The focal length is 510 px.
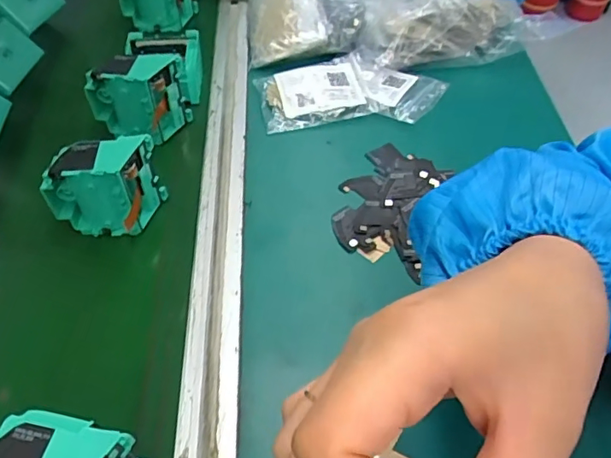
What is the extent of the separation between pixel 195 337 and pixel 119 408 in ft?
0.222

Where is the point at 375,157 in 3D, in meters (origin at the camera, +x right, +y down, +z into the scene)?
(0.062, -0.064, 0.464)

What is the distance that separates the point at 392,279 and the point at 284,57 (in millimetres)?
272

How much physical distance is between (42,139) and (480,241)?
0.439m

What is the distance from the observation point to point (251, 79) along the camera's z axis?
52.3 centimetres

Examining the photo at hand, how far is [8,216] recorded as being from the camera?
1.410 feet

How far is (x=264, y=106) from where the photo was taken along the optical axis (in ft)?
1.655

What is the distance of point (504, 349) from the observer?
0.140m

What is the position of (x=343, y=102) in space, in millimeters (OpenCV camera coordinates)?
(36, -122, 498)

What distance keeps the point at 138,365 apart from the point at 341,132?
0.271m

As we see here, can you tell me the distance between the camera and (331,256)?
1.326ft

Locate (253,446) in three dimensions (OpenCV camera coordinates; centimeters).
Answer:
(-3.3, 13.5, 31.8)

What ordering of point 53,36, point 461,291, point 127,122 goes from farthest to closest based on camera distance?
point 53,36, point 127,122, point 461,291

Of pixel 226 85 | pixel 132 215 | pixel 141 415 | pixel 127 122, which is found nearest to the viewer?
pixel 141 415

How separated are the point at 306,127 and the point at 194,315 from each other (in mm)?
213

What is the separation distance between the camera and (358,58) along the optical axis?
1.725 ft

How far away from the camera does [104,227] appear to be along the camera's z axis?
1.330 feet

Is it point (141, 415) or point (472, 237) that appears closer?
point (472, 237)

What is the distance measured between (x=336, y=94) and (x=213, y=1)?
0.226 m

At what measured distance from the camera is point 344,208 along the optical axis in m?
0.428

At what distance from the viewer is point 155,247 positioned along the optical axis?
0.429 m

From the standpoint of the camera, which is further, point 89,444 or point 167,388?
point 167,388
